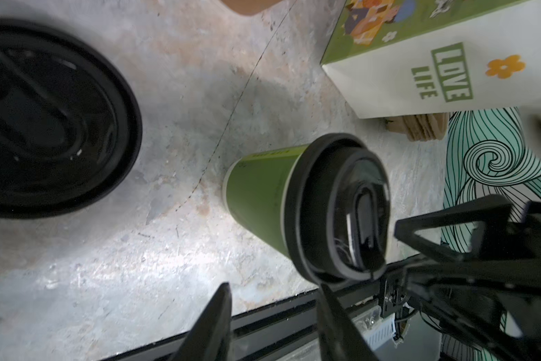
- lateral move to align with the lid at (45,115): 10.1 cm left
- gripper-frame up/down to the lid at (45,115): 5.8 cm up
- the lid at (45,115) offset from the jaw tips along pointing direction: 4.2 cm
